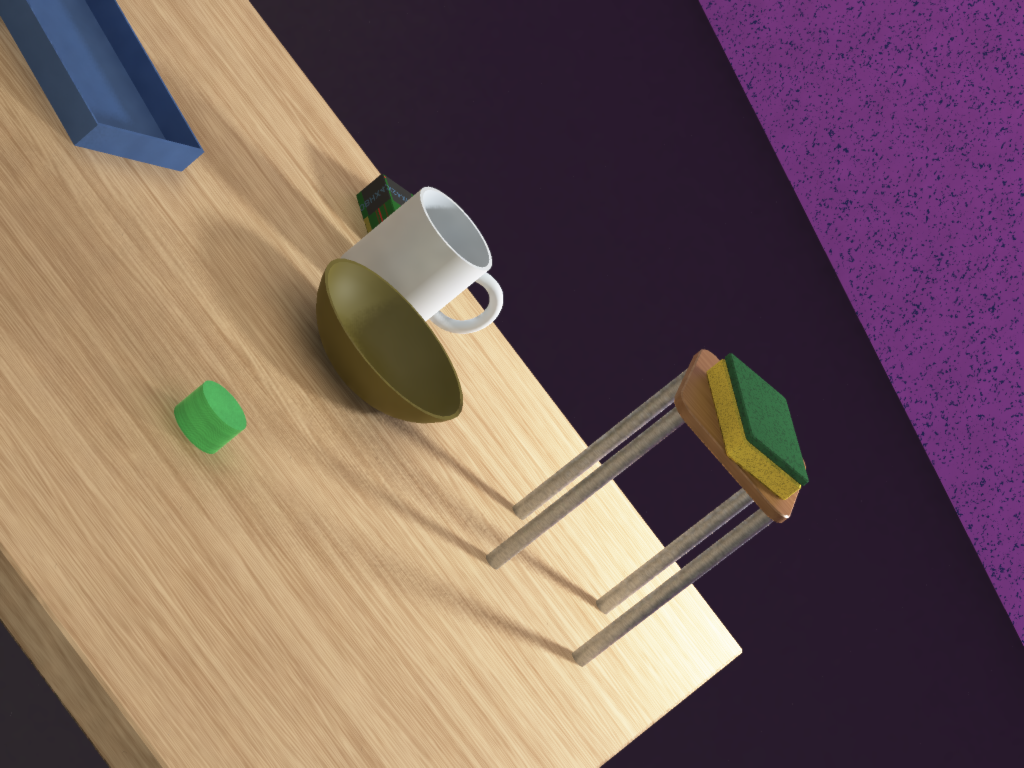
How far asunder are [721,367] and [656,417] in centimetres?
288.9

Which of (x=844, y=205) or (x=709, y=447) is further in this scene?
(x=844, y=205)

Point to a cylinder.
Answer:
(210, 417)

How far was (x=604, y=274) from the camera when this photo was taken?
5.98m

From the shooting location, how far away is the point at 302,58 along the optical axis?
557.6 centimetres

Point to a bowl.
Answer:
(384, 346)

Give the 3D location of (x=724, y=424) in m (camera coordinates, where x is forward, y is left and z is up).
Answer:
(2.848, -0.145, -0.028)

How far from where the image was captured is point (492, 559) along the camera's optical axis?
9.498ft

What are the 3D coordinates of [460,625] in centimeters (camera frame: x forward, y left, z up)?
(279.3, 3.4, -16.2)

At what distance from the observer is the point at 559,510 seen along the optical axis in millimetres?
2874

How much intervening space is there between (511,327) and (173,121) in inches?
104.63

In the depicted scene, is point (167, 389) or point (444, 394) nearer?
point (167, 389)

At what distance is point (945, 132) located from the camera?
684.7 cm

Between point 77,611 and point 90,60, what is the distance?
0.62 meters

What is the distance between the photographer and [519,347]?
553.2 cm

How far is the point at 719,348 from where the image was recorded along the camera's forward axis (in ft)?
20.27

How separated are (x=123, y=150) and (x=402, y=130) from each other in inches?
113.27

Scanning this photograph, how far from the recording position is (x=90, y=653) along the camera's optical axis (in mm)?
2369

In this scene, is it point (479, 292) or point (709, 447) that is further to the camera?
point (479, 292)
